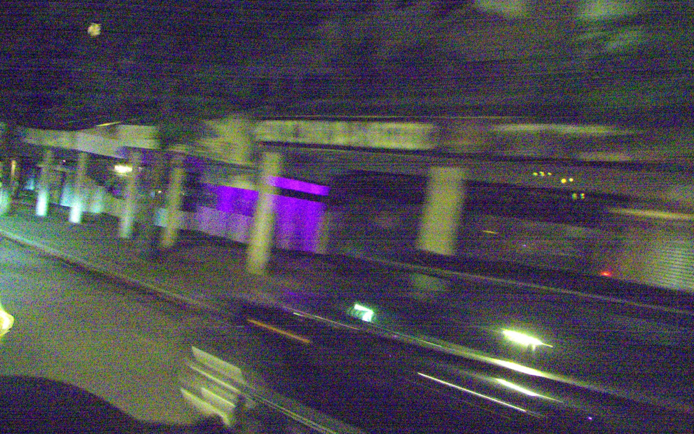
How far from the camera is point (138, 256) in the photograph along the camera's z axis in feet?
27.5

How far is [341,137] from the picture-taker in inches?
262

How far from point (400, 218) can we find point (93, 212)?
17.5 m

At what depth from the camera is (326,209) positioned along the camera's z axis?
11739 millimetres

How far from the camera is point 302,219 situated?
11.6 m

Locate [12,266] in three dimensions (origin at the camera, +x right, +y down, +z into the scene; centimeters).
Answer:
(-592, 68, 627)

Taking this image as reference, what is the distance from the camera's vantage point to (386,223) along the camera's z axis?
8563 mm

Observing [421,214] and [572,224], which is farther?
[421,214]

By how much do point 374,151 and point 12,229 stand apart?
1102 centimetres

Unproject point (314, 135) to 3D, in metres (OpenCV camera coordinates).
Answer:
(-0.66, -1.71, 6.96)

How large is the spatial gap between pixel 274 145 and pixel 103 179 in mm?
15790

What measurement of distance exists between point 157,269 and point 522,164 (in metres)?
7.03

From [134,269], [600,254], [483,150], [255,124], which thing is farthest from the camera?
[255,124]

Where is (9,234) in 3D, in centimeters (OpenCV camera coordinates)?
(-912, 21, 959)

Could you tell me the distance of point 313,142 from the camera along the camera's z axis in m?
7.03

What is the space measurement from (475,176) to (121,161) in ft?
47.9

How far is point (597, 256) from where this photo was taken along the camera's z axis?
6.36 metres

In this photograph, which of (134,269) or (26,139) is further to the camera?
(26,139)

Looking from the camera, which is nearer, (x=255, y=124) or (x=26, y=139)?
(x=255, y=124)

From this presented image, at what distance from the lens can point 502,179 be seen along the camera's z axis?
7.15 meters

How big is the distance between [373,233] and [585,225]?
4.31 m

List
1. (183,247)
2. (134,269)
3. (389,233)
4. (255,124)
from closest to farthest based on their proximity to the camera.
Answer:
(134,269) → (255,124) → (389,233) → (183,247)

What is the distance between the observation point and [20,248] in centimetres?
817
